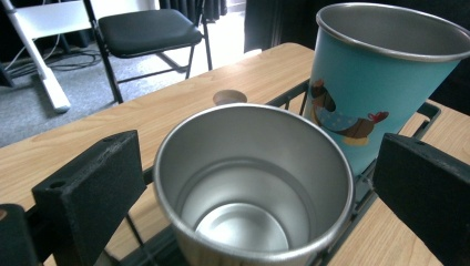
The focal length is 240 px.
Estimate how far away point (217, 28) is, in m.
2.124
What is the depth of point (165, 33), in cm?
93.5
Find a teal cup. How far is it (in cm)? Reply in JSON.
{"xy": [374, 95], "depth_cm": 13.3}
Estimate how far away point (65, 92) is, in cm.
136.3
